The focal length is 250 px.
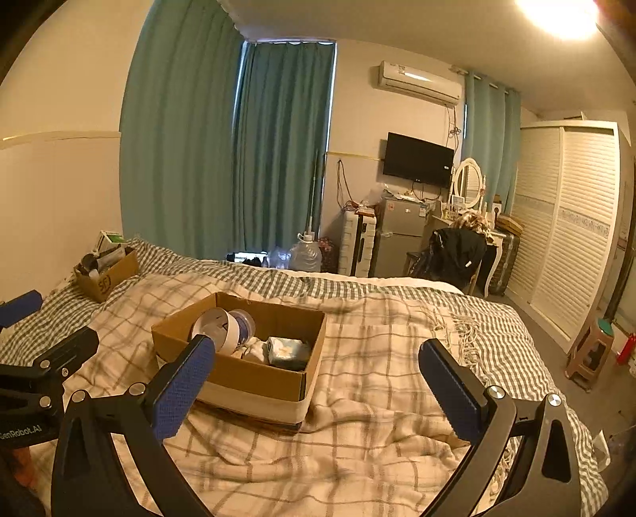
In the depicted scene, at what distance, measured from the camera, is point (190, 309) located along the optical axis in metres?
0.363

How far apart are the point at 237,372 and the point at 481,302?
0.719 m

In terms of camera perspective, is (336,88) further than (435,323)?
Yes

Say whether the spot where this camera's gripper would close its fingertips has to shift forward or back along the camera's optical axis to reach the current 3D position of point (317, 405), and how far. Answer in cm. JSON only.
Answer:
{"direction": "forward", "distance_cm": 18.4}

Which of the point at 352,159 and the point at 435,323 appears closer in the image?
the point at 435,323

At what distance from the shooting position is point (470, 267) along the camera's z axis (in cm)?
129.5

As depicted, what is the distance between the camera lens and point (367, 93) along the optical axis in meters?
1.969

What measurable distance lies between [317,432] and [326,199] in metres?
2.301

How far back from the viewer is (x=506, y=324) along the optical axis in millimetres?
533

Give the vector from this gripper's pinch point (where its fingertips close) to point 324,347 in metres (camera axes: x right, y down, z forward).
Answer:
(0.012, 0.120, 0.332)

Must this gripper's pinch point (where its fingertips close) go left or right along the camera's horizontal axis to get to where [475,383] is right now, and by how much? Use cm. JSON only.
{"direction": "right", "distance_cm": 5.7}

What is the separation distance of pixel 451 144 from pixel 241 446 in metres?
2.814

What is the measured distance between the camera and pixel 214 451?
0.734 feet

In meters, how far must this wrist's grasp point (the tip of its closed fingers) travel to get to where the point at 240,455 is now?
0.235

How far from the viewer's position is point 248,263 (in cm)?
225.0

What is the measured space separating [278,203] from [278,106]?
102.9 centimetres

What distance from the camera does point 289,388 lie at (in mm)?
242

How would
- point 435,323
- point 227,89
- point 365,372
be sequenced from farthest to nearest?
1. point 227,89
2. point 435,323
3. point 365,372

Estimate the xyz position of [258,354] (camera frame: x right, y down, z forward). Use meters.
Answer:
(-0.094, 0.140, 0.364)

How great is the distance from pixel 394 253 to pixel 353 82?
1769 mm

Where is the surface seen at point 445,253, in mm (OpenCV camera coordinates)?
(782, -83, 1362)

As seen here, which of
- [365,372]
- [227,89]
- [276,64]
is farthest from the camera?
[276,64]

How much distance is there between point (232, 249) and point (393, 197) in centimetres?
172.1

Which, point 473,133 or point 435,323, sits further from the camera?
point 473,133

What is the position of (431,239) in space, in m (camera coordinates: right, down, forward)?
(0.731, -0.178, 1.462)

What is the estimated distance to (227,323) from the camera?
347 mm

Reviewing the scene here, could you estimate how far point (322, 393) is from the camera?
1.130 feet
